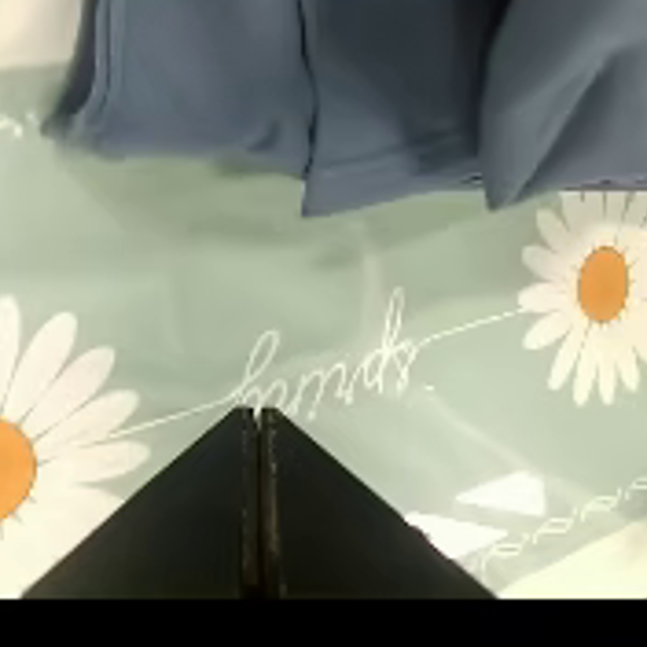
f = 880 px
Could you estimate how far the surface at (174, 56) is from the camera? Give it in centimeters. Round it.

Its depth is about 32 cm.

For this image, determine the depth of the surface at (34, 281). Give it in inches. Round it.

It's about 12 in away.

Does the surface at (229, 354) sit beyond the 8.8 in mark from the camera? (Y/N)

Y.

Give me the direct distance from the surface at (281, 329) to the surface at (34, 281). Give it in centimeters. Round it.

Best guess: 10 cm.

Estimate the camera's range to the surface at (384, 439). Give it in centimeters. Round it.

Its depth is about 39 cm.

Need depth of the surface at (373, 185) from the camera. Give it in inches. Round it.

Depth: 15 in.

